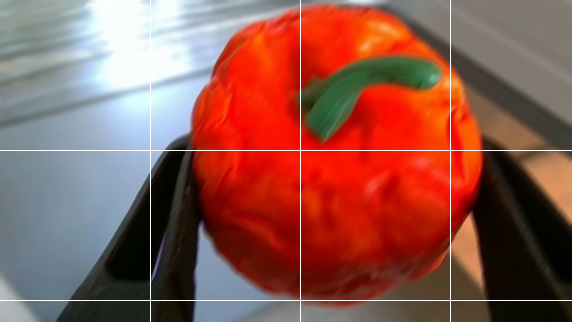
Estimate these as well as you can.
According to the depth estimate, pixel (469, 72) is 43.8 cm from the camera.
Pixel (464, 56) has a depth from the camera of 43.9 cm.
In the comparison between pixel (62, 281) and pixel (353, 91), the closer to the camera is pixel (353, 91).
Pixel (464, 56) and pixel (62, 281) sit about 66.0 cm from each other.
